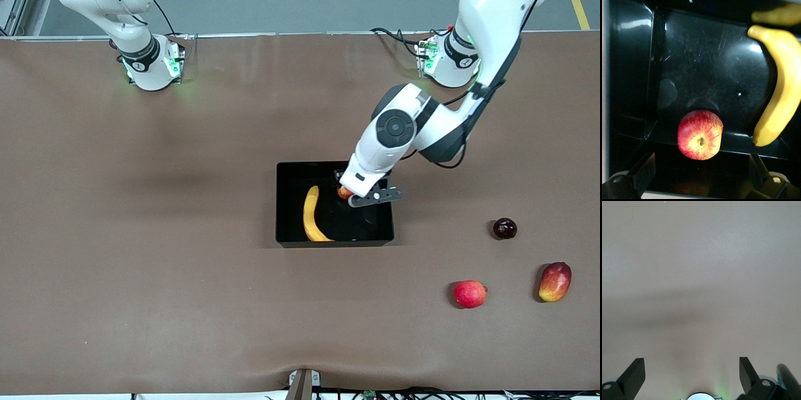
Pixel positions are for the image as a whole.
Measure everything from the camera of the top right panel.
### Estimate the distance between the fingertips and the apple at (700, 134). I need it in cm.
5.6 cm

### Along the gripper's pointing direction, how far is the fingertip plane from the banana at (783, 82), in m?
0.078 m

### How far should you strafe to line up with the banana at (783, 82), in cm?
right 11.5 cm

